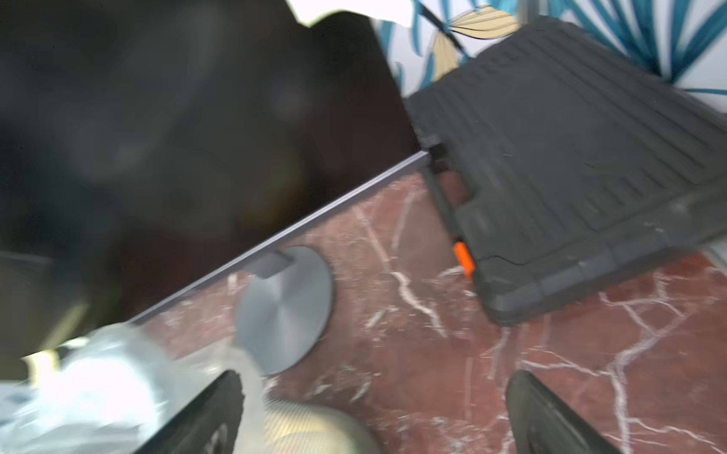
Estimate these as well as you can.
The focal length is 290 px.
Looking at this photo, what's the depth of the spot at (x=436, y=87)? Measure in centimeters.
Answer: approx. 45.8 cm
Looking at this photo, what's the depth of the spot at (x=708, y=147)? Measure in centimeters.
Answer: approx. 24.9 cm
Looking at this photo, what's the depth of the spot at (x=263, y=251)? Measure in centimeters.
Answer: approx. 31.9 cm
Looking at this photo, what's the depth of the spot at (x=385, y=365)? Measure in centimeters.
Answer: approx. 37.6 cm
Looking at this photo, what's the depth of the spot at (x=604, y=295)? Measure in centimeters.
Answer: approx. 30.0 cm
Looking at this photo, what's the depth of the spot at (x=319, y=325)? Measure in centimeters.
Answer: approx. 43.6 cm
